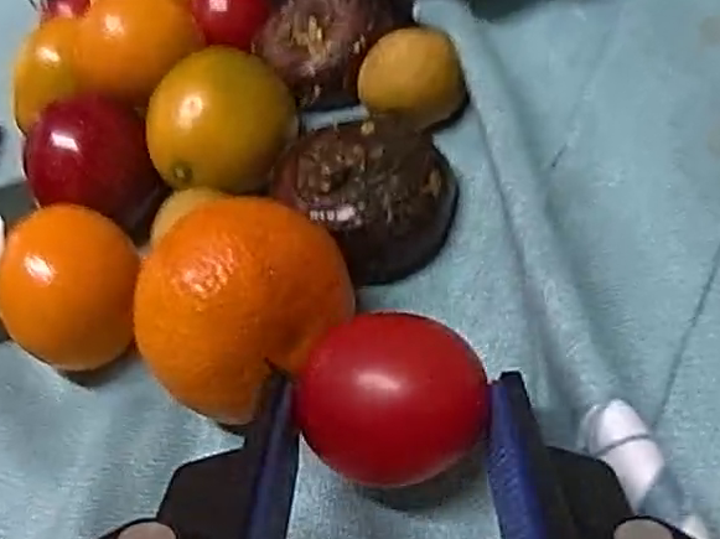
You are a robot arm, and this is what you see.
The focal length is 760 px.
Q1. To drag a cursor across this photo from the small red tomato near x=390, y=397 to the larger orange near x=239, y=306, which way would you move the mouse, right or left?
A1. left

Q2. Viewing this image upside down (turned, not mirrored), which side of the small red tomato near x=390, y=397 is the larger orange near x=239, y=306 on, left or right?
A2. right

